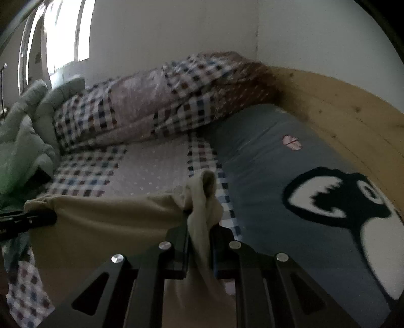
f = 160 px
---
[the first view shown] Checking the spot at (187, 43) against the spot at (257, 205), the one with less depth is the spot at (257, 205).
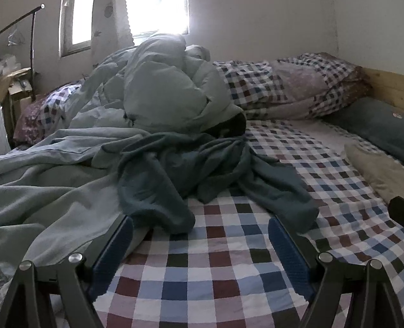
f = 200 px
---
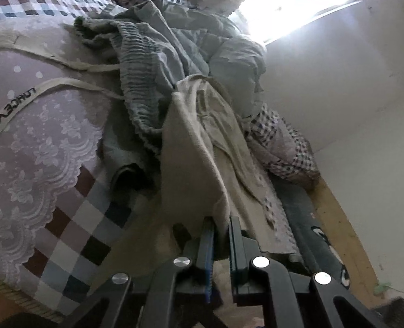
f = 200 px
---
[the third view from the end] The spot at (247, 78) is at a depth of forty-eight centimetres.
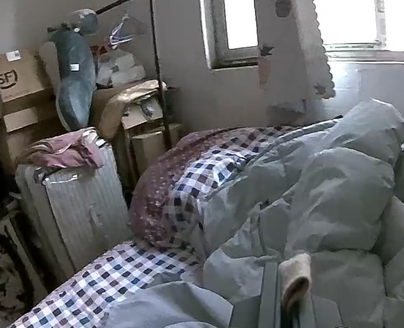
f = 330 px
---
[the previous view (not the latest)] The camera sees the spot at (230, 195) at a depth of forty-three centimetres.
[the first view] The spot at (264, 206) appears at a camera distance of twenty-seven centimetres.
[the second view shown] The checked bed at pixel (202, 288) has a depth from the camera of seventeen centimetres.
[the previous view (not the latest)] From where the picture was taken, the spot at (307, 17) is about one hundred fourteen centimetres away.
